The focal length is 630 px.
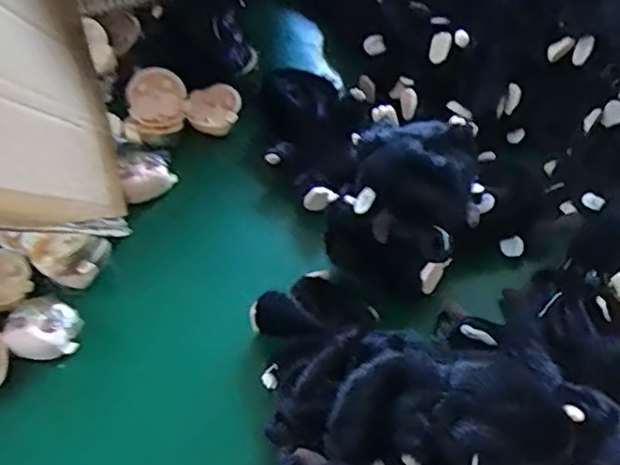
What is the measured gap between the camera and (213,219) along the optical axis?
53.3 centimetres

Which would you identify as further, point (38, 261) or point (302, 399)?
point (38, 261)

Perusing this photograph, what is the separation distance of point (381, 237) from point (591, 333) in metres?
0.156

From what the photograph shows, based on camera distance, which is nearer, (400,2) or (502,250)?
(502,250)

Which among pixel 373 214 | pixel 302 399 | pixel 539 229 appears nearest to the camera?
pixel 302 399

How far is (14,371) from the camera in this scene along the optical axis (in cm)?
44.4

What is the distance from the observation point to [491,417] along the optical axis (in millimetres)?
339

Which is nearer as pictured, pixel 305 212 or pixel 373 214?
pixel 373 214

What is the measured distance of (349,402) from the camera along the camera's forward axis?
0.359 meters

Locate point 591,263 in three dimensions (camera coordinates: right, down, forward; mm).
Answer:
(209, 24, 457)

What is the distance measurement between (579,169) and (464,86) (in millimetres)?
123

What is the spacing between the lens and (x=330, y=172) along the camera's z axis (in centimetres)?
53.8

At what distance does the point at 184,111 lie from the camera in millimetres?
575

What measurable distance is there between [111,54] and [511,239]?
38.0 centimetres

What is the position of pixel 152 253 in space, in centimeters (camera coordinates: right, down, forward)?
(-12.5, 1.8, 51.7)

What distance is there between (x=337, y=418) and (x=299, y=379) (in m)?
0.053

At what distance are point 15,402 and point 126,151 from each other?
0.220m

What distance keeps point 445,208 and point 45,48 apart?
307 mm

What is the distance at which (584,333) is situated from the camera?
0.408 meters

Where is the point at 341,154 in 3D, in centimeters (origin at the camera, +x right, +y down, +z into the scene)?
(2.8, -6.4, 53.7)

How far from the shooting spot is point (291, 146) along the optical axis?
544mm

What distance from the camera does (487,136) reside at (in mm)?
586

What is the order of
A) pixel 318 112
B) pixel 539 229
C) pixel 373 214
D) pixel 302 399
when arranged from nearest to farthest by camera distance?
pixel 302 399 < pixel 373 214 < pixel 539 229 < pixel 318 112
